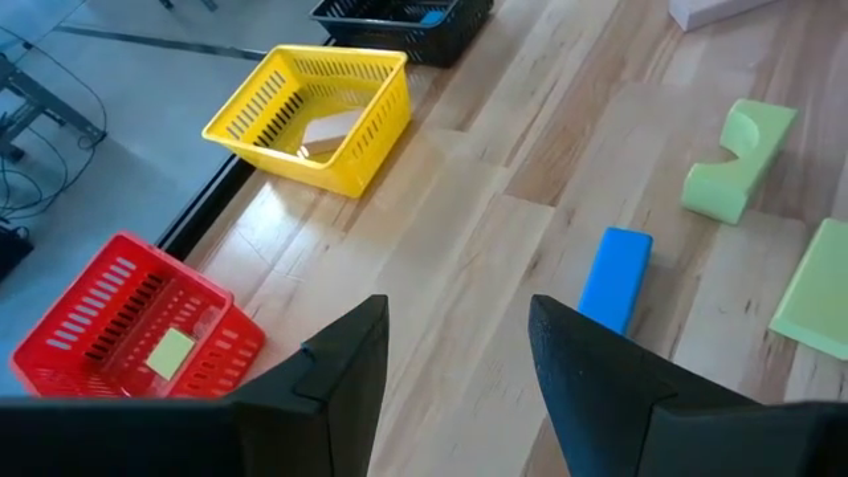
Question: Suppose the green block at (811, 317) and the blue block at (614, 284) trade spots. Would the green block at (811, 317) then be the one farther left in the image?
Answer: yes

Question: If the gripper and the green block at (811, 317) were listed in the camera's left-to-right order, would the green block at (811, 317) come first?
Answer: no

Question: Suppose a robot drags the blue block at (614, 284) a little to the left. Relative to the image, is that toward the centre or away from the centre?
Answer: toward the centre

